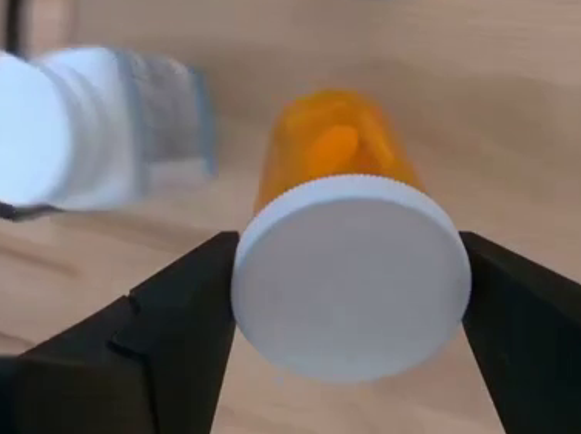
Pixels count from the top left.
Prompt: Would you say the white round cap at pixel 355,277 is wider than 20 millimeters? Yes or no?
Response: Yes.

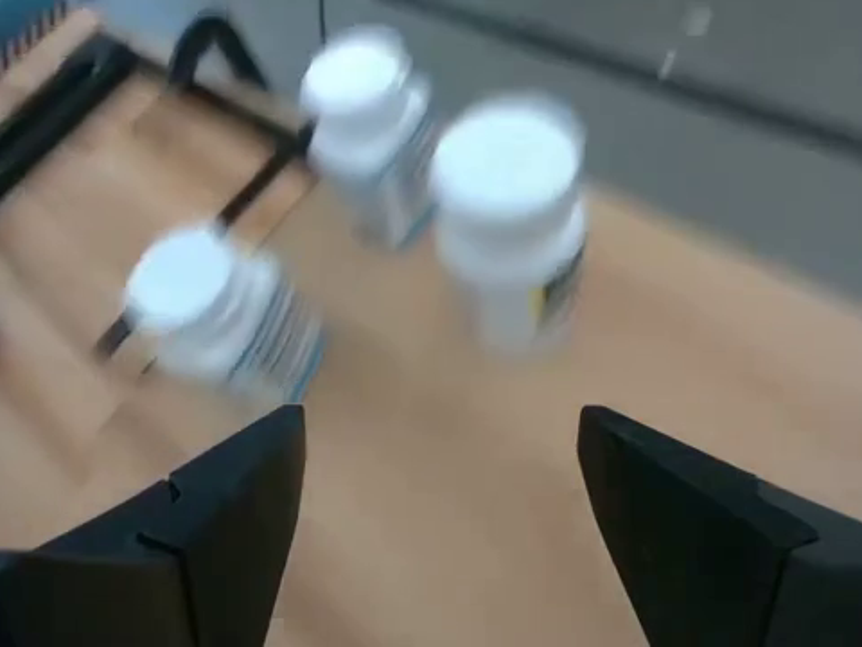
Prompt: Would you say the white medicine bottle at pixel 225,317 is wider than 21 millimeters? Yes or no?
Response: Yes.

